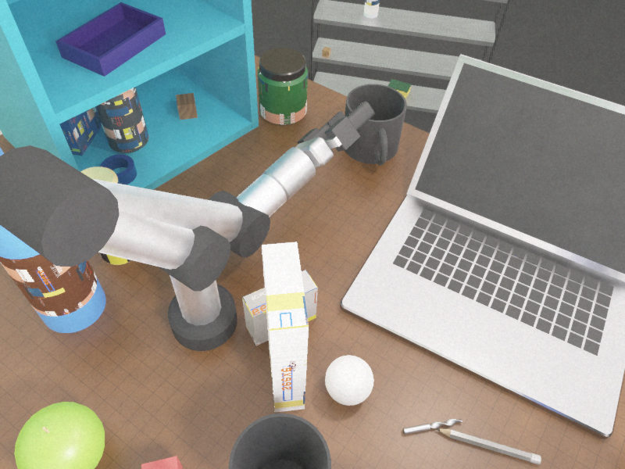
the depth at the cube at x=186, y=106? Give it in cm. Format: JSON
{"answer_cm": 85.3}
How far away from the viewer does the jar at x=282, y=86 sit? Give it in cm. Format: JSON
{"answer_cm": 82.5}
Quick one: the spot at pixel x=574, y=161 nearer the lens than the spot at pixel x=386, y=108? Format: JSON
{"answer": true}
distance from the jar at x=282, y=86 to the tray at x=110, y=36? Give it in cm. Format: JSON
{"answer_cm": 25.3}
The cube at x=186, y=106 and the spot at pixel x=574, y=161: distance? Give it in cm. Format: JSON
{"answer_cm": 57.3}
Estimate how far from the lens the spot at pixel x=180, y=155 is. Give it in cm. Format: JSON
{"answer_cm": 81.9}
